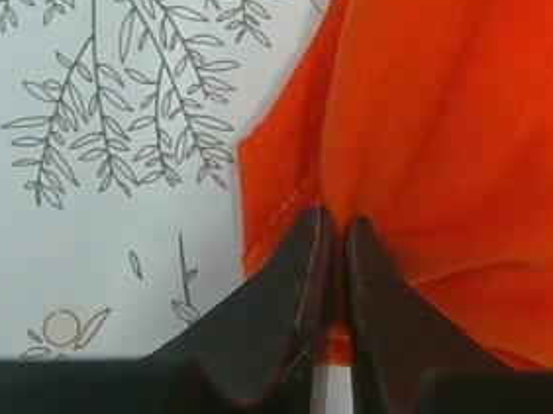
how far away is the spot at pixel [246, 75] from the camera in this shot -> 157mm
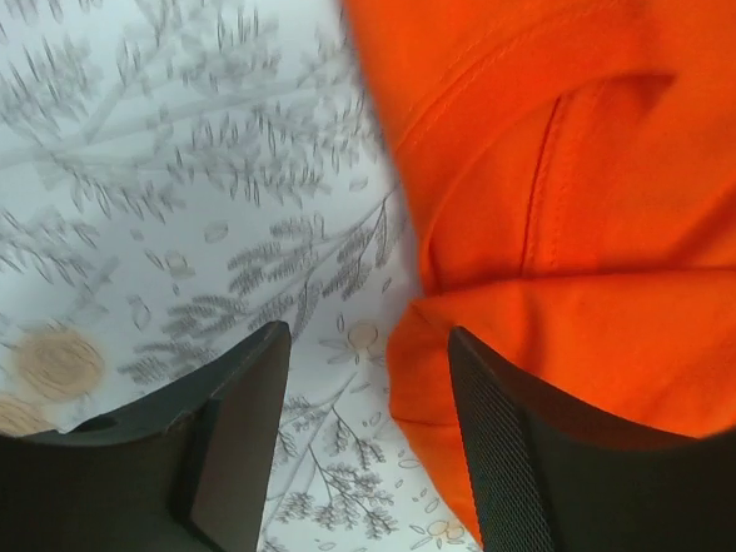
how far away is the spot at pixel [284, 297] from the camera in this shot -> 167mm
